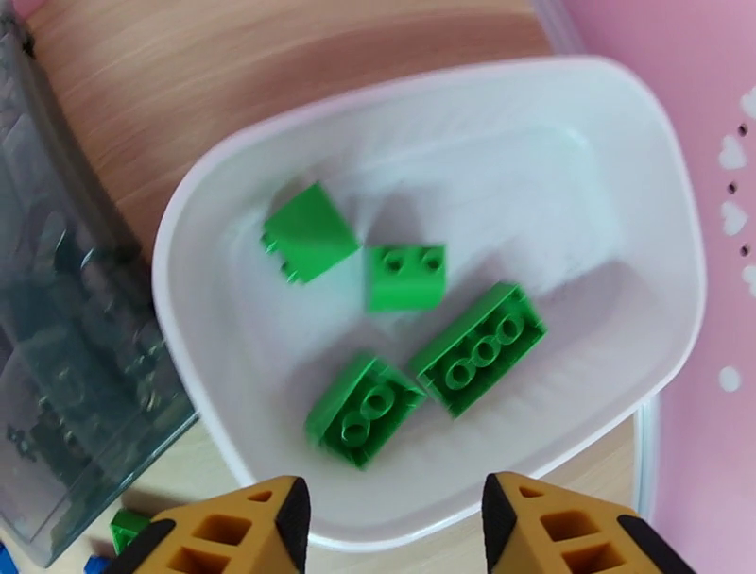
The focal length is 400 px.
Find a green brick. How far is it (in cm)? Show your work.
Pixel: (371, 397)
Endpoints: (331, 386), (390, 434)
Apparent size = sqrt((390 - 331)**2 + (434 - 386)**2) = 76 px
Real size ~ 3.5 cm
Depth = focal length * real size / apparent size = 400 * 3.5 / 76 = 18.4 cm
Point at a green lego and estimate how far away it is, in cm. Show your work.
Pixel: (494, 333)
Endpoints: (429, 392), (529, 303)
Apparent size = sqrt((529 - 429)**2 + (392 - 303)**2) = 134 px
Real size ~ 6.4 cm
Depth = focal length * real size / apparent size = 400 * 6.4 / 134 = 19.1 cm
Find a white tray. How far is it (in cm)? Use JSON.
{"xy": [541, 168], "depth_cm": 20.2}
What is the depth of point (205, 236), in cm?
14.0
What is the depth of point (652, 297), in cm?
20.0
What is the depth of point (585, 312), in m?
0.218
